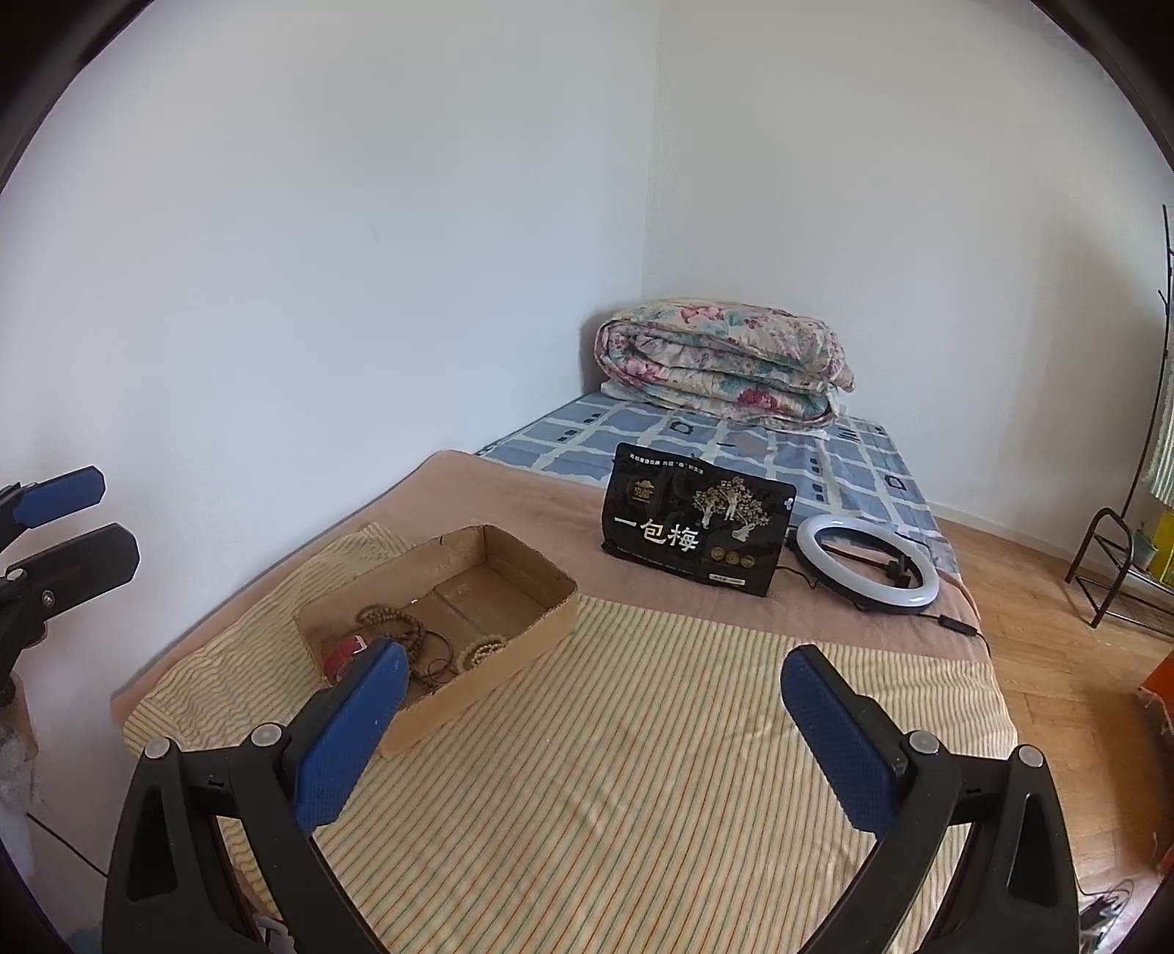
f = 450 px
Q1. How long is the black snack bag at pixel [690, 518] at its longest point in centimeters?
A1. 23.4

Q2. Who's closer to the camera, the cardboard box at pixel [475, 584] or the floral quilt at pixel [772, 369]?
A2. cardboard box

Q3. depth of the black snack bag at pixel [690, 518]
(Unit: centimeters)
A3. 55.7

Q4. I'd like to know the width of the black snack bag at pixel [690, 518]. (Unit: centimeters)
A4. 14.6

Q5. how far between the floral quilt at pixel [772, 369] and the black snack bag at pixel [690, 518]
(Unit: centimeters)
A5. 78.5

